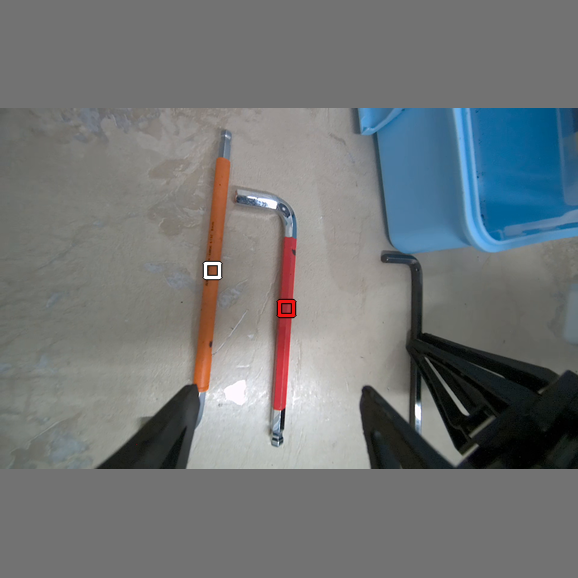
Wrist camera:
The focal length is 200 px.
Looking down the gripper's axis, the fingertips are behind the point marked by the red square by 7.2 cm.
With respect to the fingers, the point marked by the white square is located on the left.
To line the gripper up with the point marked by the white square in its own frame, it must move 3.0 cm up.
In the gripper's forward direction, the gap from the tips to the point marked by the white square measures 7.2 cm.
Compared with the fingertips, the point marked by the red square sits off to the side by 0.8 cm right.
